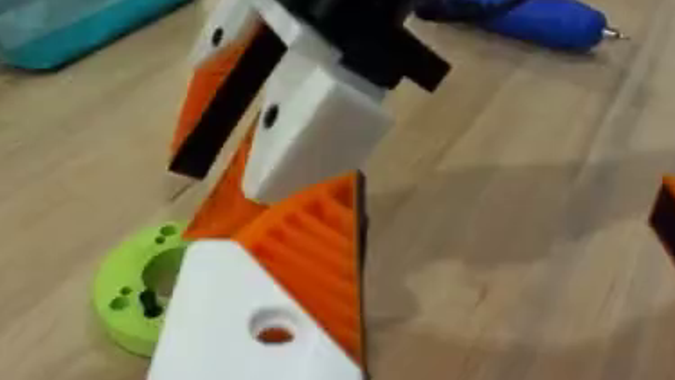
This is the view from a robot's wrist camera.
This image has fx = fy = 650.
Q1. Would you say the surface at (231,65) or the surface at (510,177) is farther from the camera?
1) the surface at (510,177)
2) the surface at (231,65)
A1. 1) the surface at (510,177)

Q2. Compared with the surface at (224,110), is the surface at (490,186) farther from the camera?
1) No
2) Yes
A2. 2) Yes

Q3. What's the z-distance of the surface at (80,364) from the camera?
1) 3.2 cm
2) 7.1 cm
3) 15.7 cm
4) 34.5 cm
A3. 4) 34.5 cm

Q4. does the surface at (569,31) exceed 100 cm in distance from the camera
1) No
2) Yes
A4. 1) No

